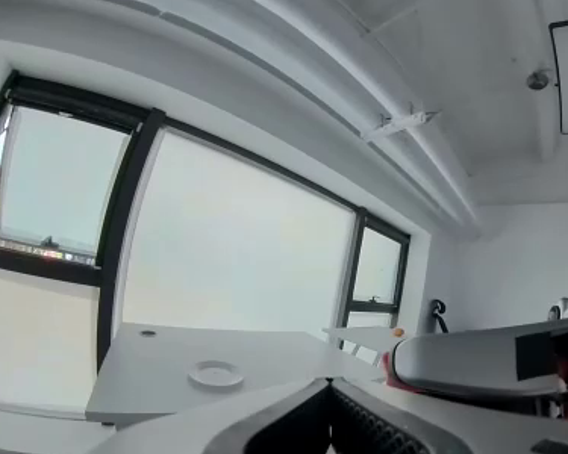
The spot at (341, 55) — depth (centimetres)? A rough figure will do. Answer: 86
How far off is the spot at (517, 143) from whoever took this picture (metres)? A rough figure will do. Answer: 2.03
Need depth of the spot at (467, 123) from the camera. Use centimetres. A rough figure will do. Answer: 221
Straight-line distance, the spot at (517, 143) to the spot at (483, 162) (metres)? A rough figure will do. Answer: 0.70
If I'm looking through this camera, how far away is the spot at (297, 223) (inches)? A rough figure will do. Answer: 67
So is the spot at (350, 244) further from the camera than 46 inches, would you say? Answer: Yes
